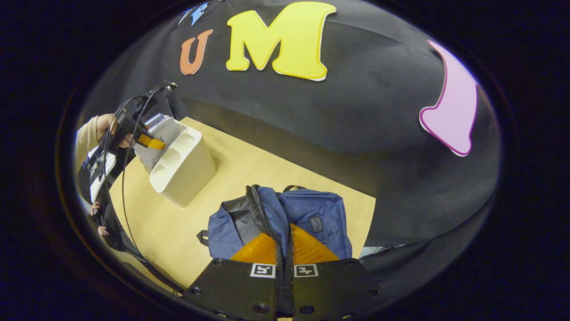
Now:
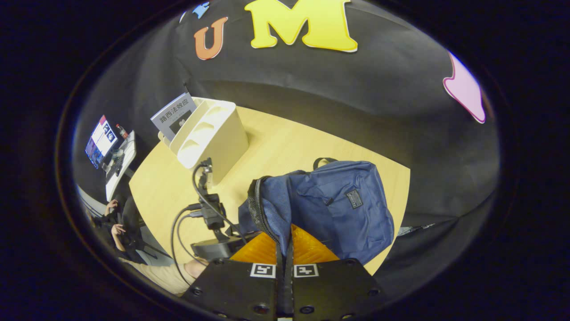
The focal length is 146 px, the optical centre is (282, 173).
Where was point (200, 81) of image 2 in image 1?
[180, 97]
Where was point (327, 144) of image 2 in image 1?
[291, 174]
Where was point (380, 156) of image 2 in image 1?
[345, 187]
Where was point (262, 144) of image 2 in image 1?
[228, 172]
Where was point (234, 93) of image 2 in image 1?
[209, 114]
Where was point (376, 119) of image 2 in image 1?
[340, 153]
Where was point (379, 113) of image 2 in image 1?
[343, 148]
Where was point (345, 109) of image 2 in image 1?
[308, 143]
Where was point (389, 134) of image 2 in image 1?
[353, 168]
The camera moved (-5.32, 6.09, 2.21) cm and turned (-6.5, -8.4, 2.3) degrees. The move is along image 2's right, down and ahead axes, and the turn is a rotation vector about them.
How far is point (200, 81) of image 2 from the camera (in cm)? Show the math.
Same point in image 1: (180, 97)
Lens distortion: too large to triangulate
Depth ≈ 63.3 cm
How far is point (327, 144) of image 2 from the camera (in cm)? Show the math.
Same point in image 1: (291, 174)
Lens distortion: too large to triangulate
Depth ≈ 49.7 cm
